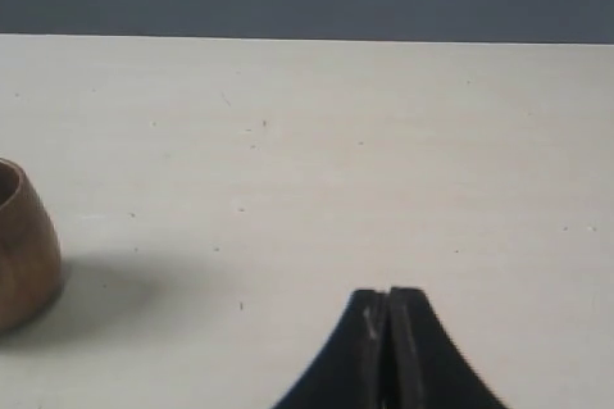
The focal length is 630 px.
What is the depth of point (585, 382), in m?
0.322
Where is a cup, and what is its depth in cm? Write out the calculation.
Position in the image: (17, 249)
Endpoints: (23, 171), (23, 323)
Span in pixels = 323 - 171 = 152 px
Real span ≈ 7.9 cm
Distance from the camera = focal length * real span / span in pixels = 630 * 7.9 / 152 = 32.7 cm
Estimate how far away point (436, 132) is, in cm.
51.5
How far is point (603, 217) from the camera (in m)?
0.433
